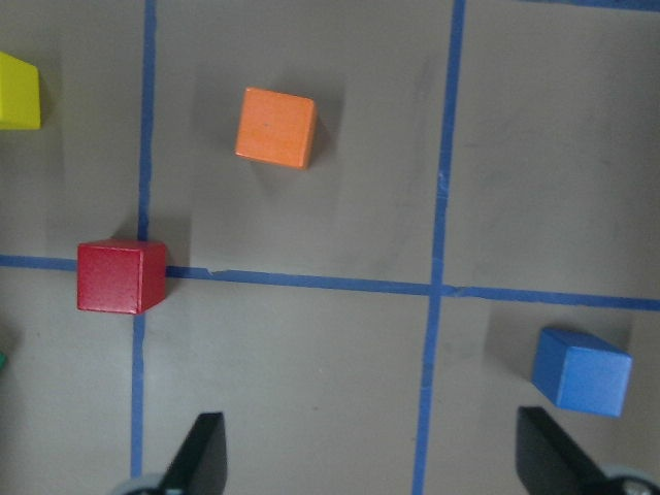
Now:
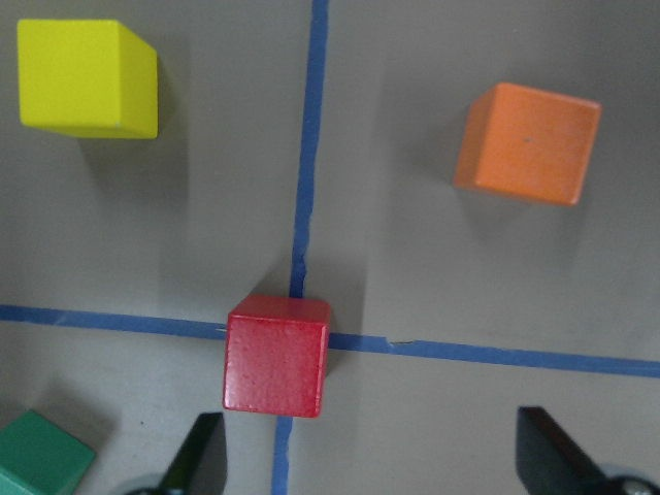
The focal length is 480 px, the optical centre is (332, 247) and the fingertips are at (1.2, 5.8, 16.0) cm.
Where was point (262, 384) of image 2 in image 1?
[103, 293]
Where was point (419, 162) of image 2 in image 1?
[223, 141]
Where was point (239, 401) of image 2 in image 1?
[89, 305]
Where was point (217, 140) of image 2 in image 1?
[82, 129]
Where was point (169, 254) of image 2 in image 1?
[52, 212]
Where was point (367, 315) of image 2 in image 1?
[193, 252]
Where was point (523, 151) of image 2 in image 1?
[264, 131]
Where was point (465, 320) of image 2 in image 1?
[262, 254]
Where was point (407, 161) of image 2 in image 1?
[215, 141]
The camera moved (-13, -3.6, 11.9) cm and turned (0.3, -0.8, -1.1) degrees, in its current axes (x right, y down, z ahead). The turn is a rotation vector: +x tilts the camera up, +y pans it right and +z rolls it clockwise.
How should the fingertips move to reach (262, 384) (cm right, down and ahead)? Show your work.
Match in image 1: (103, 293)
Lens distortion: small
Without the rotation = (103, 293) rotated by (-0.3, 0.8, 1.1) degrees = (110, 291)
Shift in x = 110 − 262 = -152 px
Pixels from centre = 110 − 332 = -222 px
Depth = (focal length × move right − pixels from centre × move ahead) / shift = (480 × (-13) − (-222) × 11.9) / (-152) = (-6240 − (-2641.8)) / (-152) = -3598.2 / (-152) = 23.7 cm
Right of the camera = (x − centre x) × depth / focal length = (262 − 332) × 23.7 / 480 = -3.5 cm
Down from the camera = (y − centre y) × depth / focal length = (384 − 247) × 23.7 / 480 = 6.8 cm
Offset = (right, down, depth) − fingertips = (-3.5, 6.8, 23.7) − (1.2, 5.8, 16.0) = (-4.7, 1.0, 7.7) cm
Between the fingers? no
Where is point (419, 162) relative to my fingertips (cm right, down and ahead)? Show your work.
Match in image 1: (223, 141)
Lens distortion: small
Without the rotation = (223, 141) rotated by (-0.3, 0.8, 1.1) degrees = (232, 142)
Shift in x = 232 − 419 = -187 px
Pixels from centre = 232 − 332 = -100 px
Depth = (focal length × move right − pixels from centre × move ahead) / shift = (480 × (-13) − (-100) × 11.9) / (-187) = (-6240 − (-1190)) / (-187) = -5050 / (-187) = 27.0 cm
Right of the camera = (x − centre x) × depth / focal length = (419 − 332) × 27.0 / 480 = 4.9 cm
Down from the camera = (y − centre y) × depth / focal length = (162 − 247) × 27.0 / 480 = -4.8 cm
Offset = (right, down, depth) − fingertips = (4.9, -4.8, 27.0) − (1.2, 5.8, 16.0) = (3.7, -10.6, 11.0) cm
Between the fingers? no
